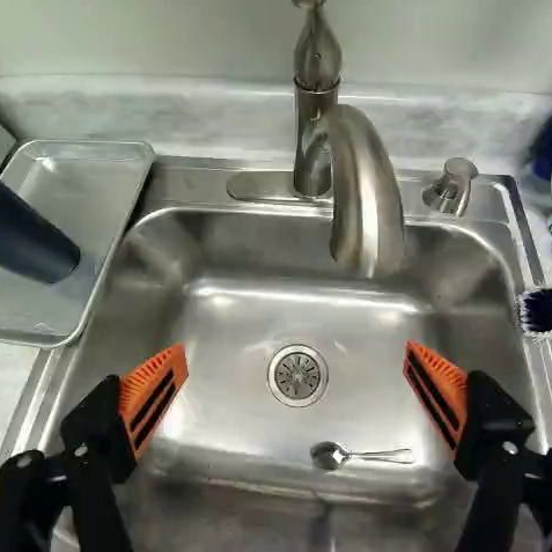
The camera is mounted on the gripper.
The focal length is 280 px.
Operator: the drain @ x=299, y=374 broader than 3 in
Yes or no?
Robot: yes
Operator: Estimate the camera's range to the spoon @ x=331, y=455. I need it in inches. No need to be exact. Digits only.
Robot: 18
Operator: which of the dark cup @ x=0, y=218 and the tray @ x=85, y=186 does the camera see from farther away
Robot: tray
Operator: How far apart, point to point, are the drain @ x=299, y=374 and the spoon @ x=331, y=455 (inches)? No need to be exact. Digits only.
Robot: 6
